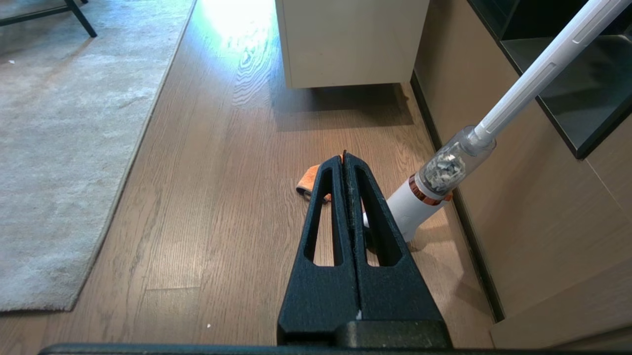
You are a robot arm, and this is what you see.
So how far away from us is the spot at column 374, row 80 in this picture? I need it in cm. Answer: Depth: 95.5 cm.
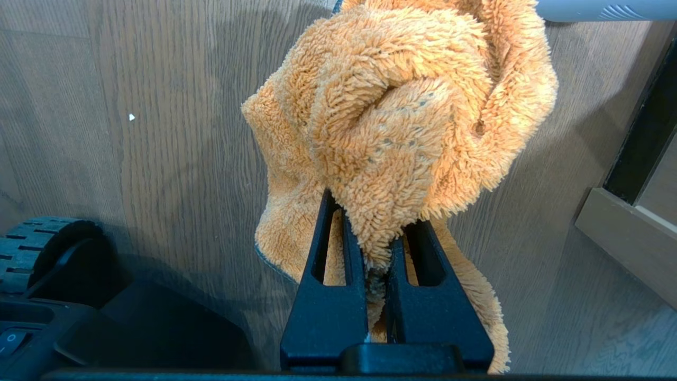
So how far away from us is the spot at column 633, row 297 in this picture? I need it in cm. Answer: Depth: 53.4 cm.
